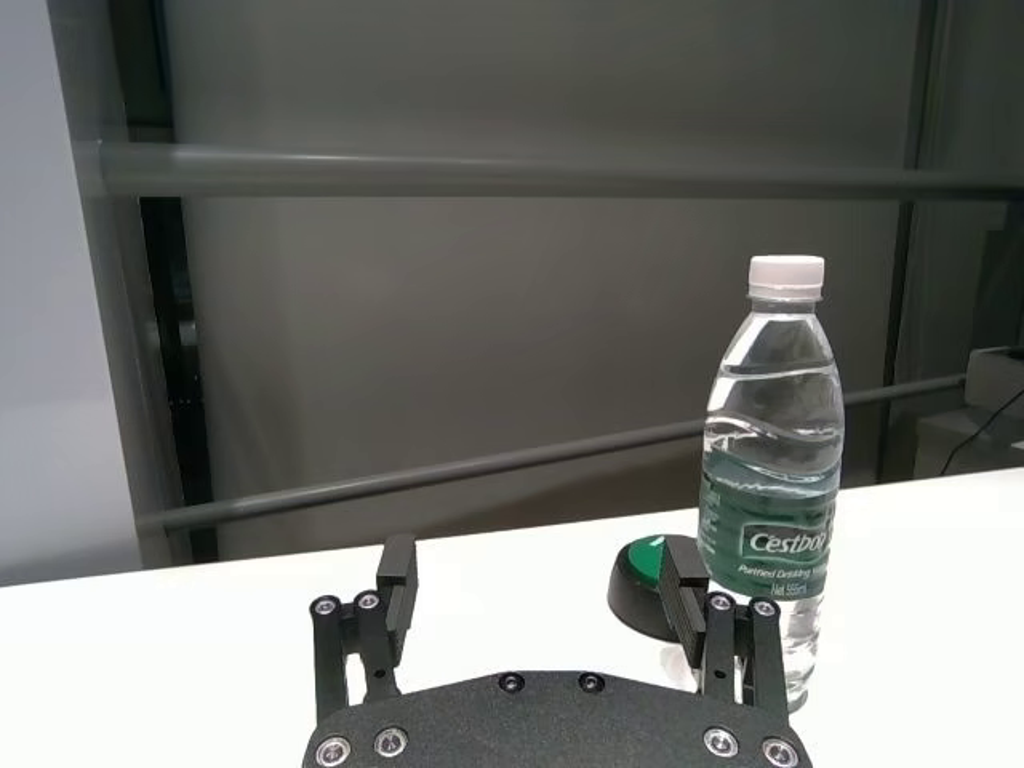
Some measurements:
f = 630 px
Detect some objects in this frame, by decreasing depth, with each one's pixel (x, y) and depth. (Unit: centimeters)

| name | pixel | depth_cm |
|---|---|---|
| gray box | [996, 375] | 103.0 |
| gray box | [1000, 445] | 91.6 |
| green push button | [645, 556] | 39.1 |
| clear plastic water bottle | [773, 432] | 27.5 |

